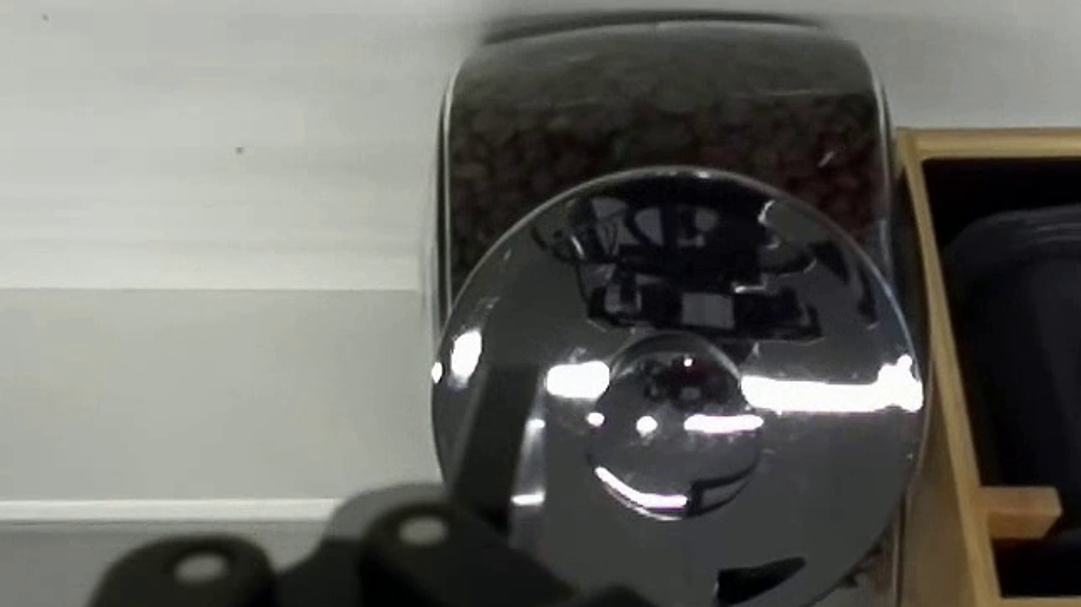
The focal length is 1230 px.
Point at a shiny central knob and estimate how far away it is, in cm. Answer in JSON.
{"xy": [676, 425], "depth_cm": 30.9}
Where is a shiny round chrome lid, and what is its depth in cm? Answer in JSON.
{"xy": [691, 305], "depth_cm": 31.2}
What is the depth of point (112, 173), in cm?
48.3
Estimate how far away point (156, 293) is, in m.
0.551
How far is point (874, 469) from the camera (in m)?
0.317
